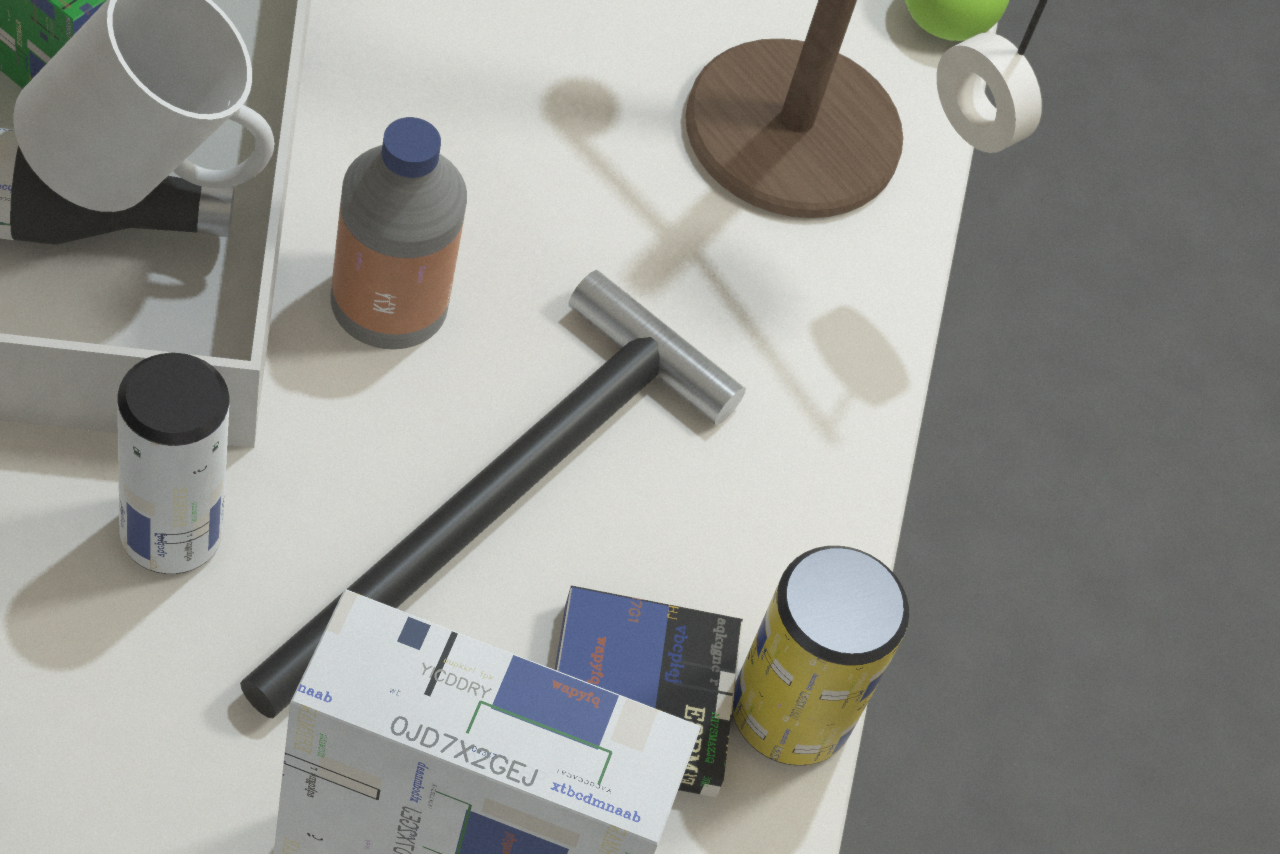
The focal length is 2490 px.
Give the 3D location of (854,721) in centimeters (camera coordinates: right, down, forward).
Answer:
(10.9, 15.0, 126.6)

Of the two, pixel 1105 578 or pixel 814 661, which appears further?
pixel 1105 578

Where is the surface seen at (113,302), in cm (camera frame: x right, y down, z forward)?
(-29.1, -6.9, 137.3)

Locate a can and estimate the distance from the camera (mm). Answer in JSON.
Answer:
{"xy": [172, 461], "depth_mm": 1195}

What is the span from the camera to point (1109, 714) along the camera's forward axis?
2137 millimetres

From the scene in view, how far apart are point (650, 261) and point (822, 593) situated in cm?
31.5

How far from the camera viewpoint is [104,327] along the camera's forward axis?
1.36m

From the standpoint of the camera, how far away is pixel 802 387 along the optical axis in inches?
56.03

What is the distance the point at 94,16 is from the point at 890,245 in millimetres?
492

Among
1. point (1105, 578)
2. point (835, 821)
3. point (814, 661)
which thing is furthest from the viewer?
point (1105, 578)

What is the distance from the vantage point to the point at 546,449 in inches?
52.86

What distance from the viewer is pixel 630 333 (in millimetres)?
1396

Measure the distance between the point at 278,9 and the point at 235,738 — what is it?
0.48 m

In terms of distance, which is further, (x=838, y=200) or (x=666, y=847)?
(x=838, y=200)

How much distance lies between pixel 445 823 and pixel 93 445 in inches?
14.44

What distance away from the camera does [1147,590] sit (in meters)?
2.21

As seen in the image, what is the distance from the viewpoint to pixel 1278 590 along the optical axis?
2.24m

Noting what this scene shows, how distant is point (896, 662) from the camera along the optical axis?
213.0 cm
